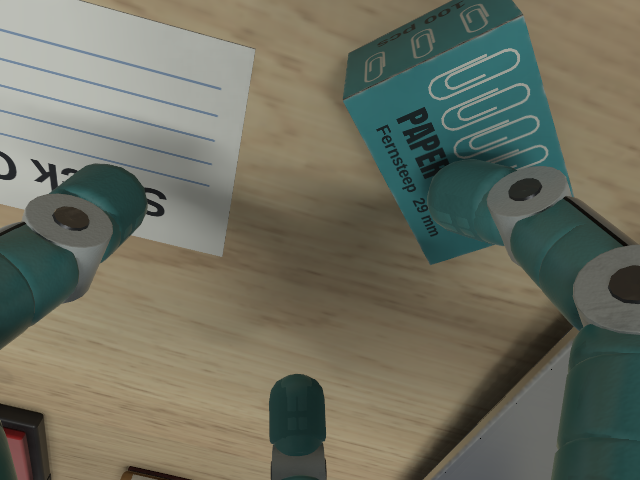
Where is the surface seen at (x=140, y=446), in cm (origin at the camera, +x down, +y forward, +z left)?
(11.4, 27.6, 9.9)

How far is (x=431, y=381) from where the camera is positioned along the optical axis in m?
0.22

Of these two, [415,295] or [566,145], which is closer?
[566,145]

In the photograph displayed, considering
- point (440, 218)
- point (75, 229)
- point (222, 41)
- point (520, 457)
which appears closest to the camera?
point (75, 229)

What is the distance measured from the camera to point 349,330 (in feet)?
0.66

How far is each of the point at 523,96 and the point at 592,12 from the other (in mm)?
37

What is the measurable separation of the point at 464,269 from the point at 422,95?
0.09m

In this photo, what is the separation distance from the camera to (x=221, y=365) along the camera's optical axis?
22.2cm

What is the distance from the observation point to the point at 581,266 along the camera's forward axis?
0.230 ft

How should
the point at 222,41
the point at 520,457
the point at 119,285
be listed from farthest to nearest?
the point at 520,457 → the point at 119,285 → the point at 222,41

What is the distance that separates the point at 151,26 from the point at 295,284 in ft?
0.32

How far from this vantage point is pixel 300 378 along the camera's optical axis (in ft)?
0.45

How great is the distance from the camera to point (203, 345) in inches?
8.43

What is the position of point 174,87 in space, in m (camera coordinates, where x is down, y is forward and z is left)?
(-0.043, 0.140, 0.041)

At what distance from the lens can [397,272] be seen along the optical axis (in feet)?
0.58

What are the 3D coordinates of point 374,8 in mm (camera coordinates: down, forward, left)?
(-57, 123, -13)

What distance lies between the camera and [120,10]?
0.422 ft

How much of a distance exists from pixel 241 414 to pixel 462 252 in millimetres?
161

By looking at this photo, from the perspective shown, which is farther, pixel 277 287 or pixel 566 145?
pixel 277 287

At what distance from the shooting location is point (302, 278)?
18.4 centimetres

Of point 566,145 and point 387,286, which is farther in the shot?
point 387,286

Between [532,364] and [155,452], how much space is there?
205 mm

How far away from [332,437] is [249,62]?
0.19 m
